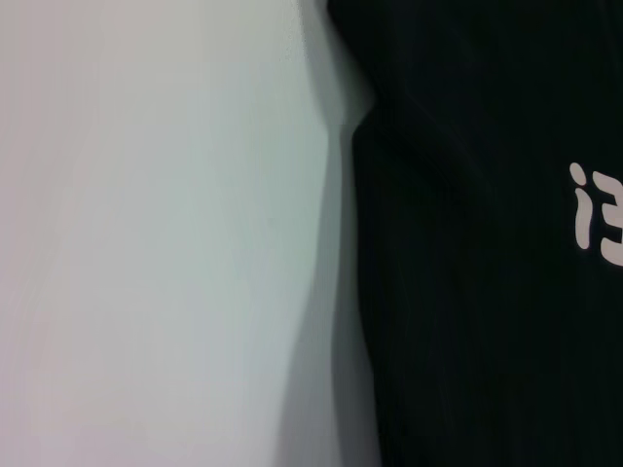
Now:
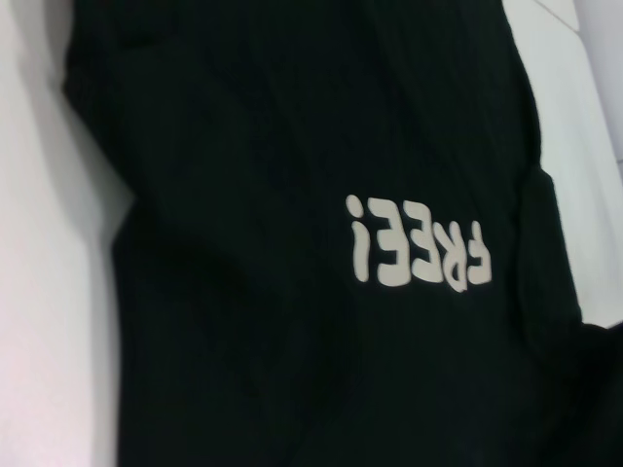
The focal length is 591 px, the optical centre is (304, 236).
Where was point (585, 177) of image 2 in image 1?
out of view
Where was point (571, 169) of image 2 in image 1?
out of view
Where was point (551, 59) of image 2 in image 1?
out of view
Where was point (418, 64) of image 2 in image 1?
out of view
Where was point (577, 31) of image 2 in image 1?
out of view
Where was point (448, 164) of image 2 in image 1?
out of view
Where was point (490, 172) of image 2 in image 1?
out of view
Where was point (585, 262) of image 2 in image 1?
out of view
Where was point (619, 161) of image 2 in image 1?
out of view
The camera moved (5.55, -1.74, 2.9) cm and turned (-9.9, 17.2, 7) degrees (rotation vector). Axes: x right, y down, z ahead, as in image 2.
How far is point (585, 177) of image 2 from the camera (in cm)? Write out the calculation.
Match in image 1: out of view, so can't triangulate
Estimated depth ≈ 72.0 cm
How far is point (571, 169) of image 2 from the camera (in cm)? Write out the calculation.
Match in image 1: out of view, so can't triangulate
Estimated depth ≈ 68.5 cm
